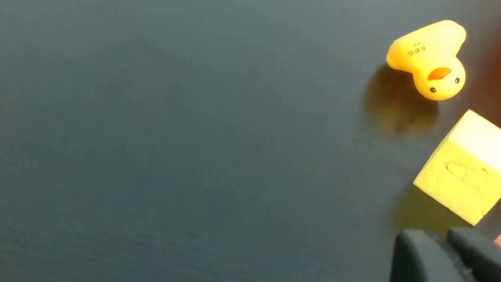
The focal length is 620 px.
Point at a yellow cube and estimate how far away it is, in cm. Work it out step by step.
Pixel: (471, 168)
Edge pixels: (446, 207), (500, 128)
Size in the image = sqrt((500 - 446)^2 + (207 - 128)^2) = 96 px
Physical size ≈ 4.9 cm
Depth = focal length * physical size / size in the image = 620 * 4.9 / 96 = 31.6 cm
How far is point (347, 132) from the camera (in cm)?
35.0
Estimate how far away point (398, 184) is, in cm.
33.0
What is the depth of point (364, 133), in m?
0.354
